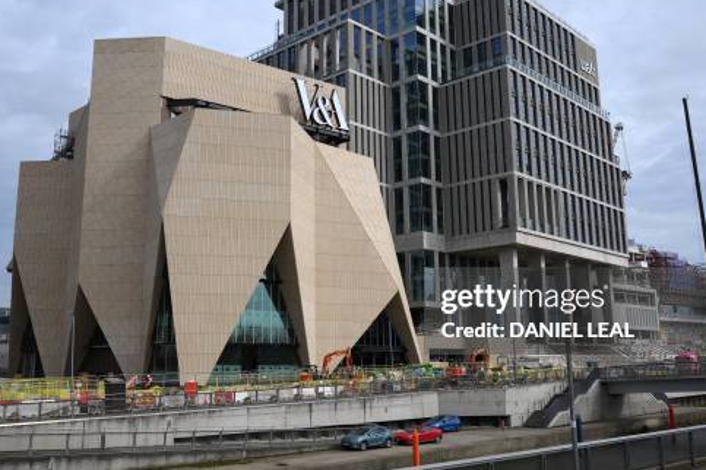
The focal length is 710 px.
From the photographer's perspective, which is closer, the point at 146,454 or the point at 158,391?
the point at 146,454

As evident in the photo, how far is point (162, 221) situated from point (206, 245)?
3825 millimetres

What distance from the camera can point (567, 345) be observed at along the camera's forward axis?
2220 centimetres

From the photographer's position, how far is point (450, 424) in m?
45.9

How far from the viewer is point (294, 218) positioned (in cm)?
5777

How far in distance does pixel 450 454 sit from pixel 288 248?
90.7 ft

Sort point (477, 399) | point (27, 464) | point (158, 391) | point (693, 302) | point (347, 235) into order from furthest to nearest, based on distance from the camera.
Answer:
point (693, 302) > point (347, 235) > point (477, 399) > point (158, 391) > point (27, 464)

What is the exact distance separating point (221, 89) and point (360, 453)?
41.0 metres

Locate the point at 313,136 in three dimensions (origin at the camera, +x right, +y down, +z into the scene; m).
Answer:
(-3.99, -9.93, 71.29)

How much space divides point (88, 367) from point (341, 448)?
3338 centimetres

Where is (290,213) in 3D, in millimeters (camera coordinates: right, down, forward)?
(-5052, -1708, 57005)

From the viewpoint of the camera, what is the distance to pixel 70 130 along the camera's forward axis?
7354cm

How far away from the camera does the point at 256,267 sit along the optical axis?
55173mm

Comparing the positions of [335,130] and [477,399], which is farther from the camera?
[335,130]

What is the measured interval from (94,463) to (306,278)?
32.4m

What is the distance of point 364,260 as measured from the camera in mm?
63347

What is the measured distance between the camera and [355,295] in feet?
205

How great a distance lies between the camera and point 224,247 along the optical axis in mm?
54494

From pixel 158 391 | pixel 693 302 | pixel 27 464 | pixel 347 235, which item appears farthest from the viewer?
pixel 693 302

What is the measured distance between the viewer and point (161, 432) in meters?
33.8

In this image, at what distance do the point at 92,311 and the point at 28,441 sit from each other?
30.4 meters

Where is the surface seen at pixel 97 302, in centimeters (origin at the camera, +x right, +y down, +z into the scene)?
(-2037, 540, 5662)
